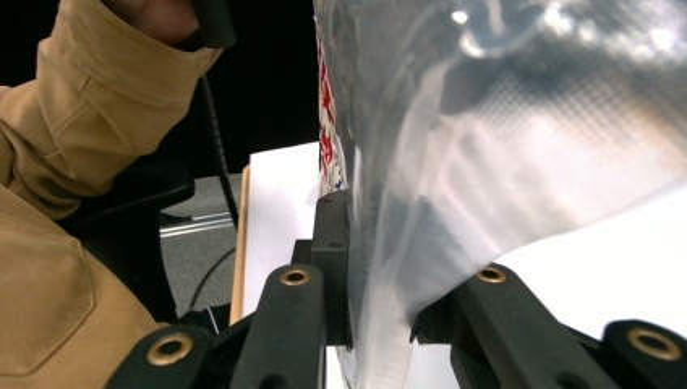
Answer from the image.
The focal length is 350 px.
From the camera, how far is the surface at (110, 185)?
About 41.8 centimetres.
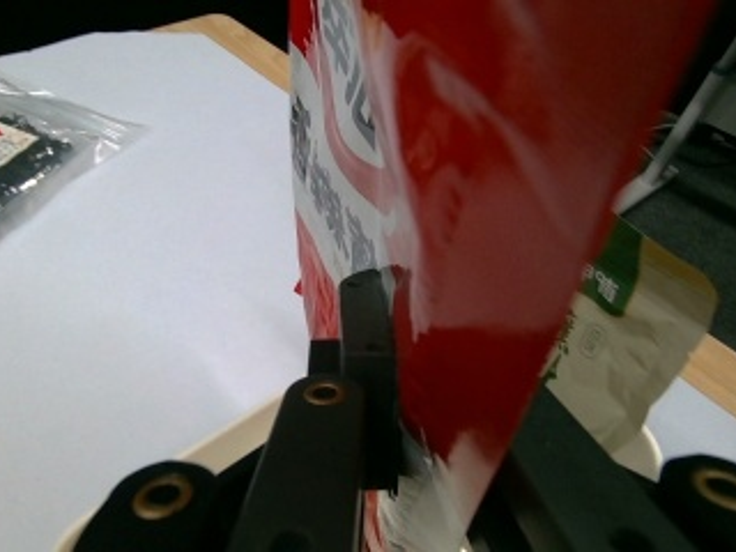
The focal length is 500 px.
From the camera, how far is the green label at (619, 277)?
About 18.9 centimetres.
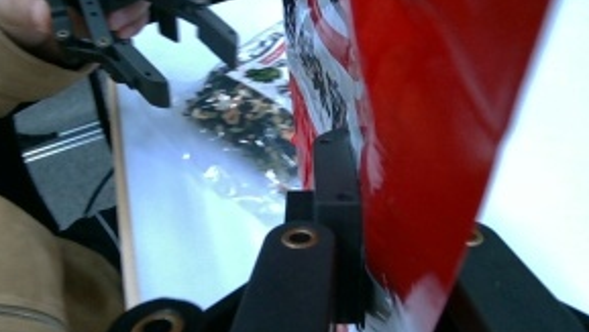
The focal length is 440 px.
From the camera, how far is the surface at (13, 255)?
About 30.3 centimetres.
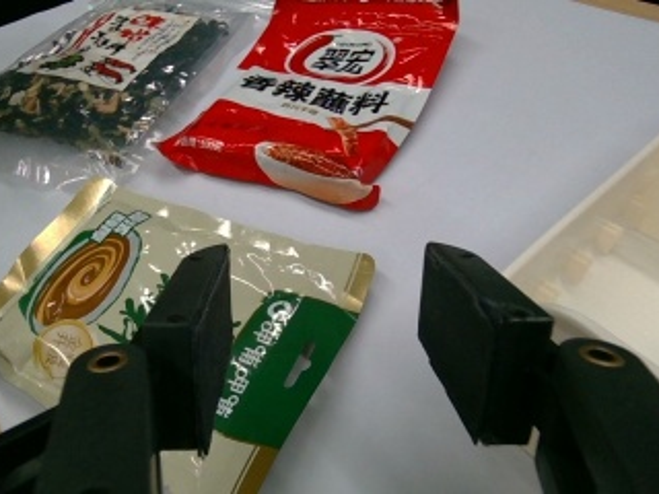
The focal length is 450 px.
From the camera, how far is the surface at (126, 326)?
About 20.4 centimetres.
